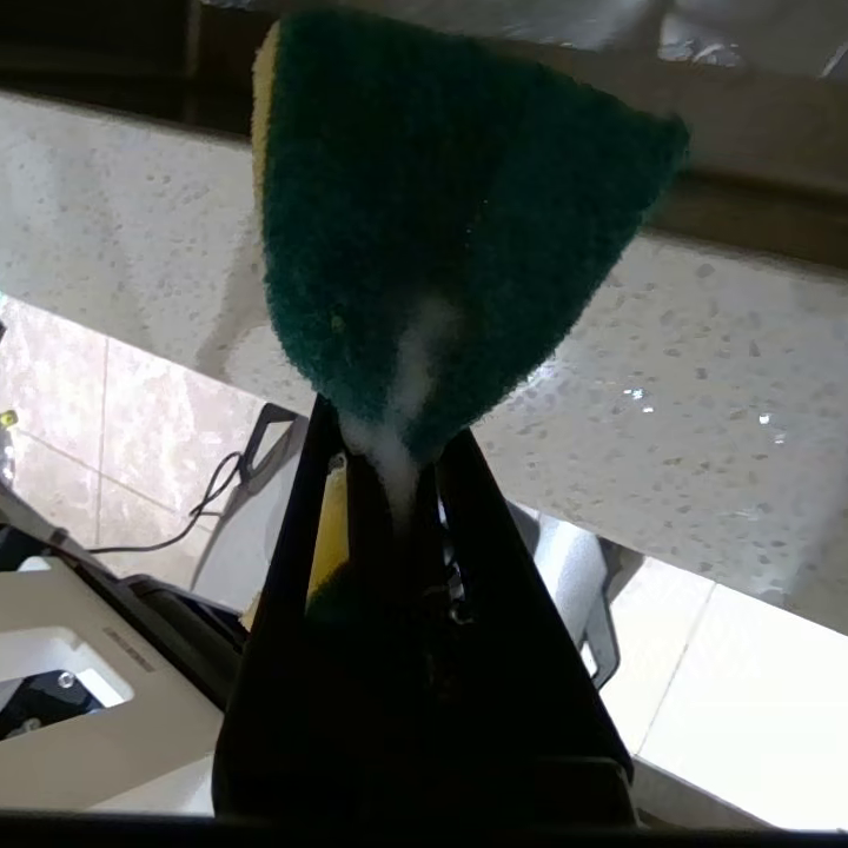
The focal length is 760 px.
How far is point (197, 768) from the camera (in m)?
0.401
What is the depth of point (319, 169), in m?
0.089
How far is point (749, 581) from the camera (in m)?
0.242
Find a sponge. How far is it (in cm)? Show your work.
Pixel: (463, 178)
Endpoints: (347, 419), (493, 52)
Span in pixels = sqrt((493 - 347)^2 + (419 - 52)^2) = 395 px
Actual span ≈ 4.8 cm
Depth = focal length * actual span / span in pixels = 760 * 4.8 / 395 = 9.2 cm
